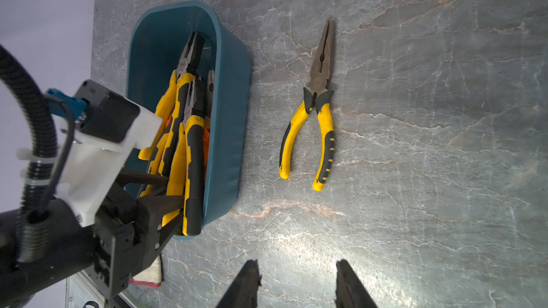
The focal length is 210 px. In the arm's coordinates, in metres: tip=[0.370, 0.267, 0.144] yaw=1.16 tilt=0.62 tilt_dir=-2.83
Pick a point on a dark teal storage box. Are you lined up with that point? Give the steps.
Dark teal storage box: at (229, 106)
Going straight down, the gripper lands at: (349, 207)
Gap right in the image ≈ -0.124 m
Gap up in the image ≈ 0.102 m
Image right, in the arm's axes = (cos(yaw), sin(yaw)) = (cos(1.16), sin(1.16)) = (0.399, 0.917)
Image up, in the arm's axes = (-sin(yaw), cos(yaw)) = (-0.917, 0.399)
Move = gap right × image right + gap up × image up = -0.124 × (0.399, 0.917) + 0.102 × (-0.917, 0.399) = (-0.143, -0.073) m
Target = tip + move = (0.370, 0.267) + (-0.143, -0.073) = (0.227, 0.194) m
Distance to move = √((-0.143)² + (-0.073)²) = 0.161 m
Lined up (within 0.02 m)? 0.161 ≥ 0.02, so no
